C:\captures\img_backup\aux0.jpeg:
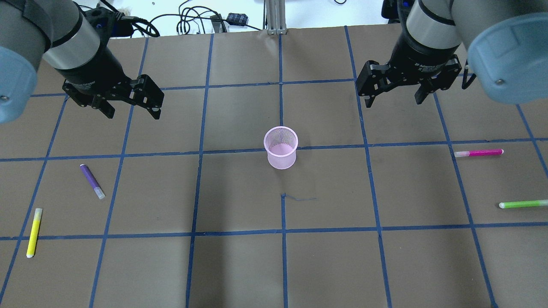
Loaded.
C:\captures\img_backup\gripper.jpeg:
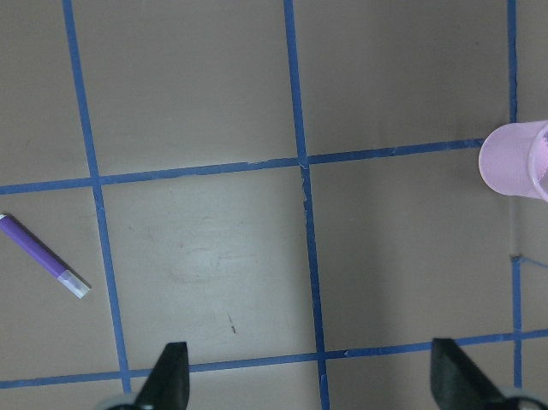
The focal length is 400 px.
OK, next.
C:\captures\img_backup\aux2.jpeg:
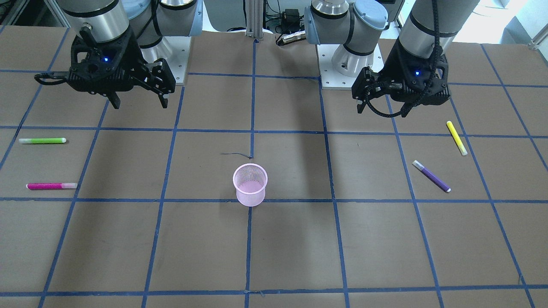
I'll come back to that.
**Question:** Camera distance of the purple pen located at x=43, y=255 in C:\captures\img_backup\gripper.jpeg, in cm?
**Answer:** 46.0 centimetres.

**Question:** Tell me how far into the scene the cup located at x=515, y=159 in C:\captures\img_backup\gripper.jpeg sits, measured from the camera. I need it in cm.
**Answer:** 38.3 centimetres.

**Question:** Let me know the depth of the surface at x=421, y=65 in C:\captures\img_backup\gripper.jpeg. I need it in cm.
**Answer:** 44.2 centimetres.

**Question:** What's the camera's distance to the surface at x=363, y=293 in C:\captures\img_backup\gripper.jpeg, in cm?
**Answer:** 47.6 centimetres.

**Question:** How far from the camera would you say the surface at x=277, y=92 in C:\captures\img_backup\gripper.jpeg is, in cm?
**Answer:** 44.5 centimetres.

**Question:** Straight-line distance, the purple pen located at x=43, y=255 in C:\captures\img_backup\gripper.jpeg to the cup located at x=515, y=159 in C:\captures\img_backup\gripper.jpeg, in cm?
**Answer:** 51.7 centimetres.

